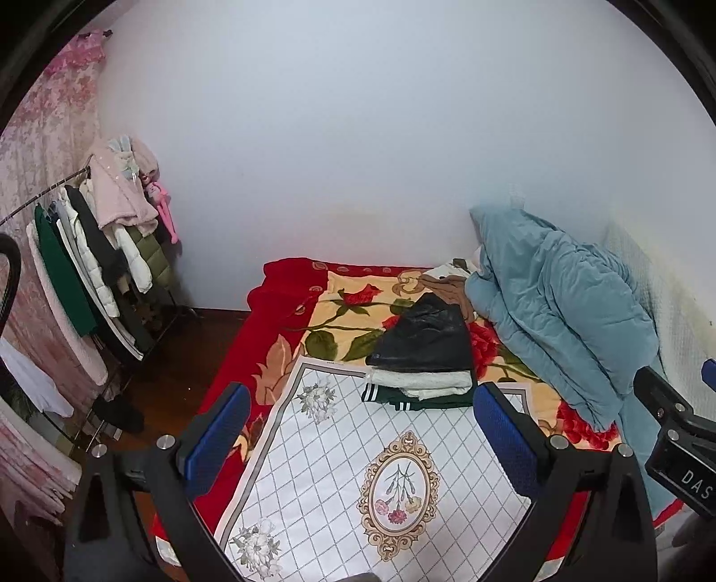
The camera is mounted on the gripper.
Between the white patterned cloth near (358, 470) and the brown garment near (448, 284), how far is it?
84.9 centimetres.

Checking: how far is the red floral blanket near (287, 323) from the blue quilt near (560, 314)?
100.2 centimetres.

Please report the distance between the lens and the brown garment near (448, 284).
115.9 centimetres.

How much more depth does the black garment near (425, 338) have than the white patterned cloth near (358, 470)?
13.2 centimetres.

How much distance separates the camera from the spot at pixel (168, 309)?
162.5 centimetres.

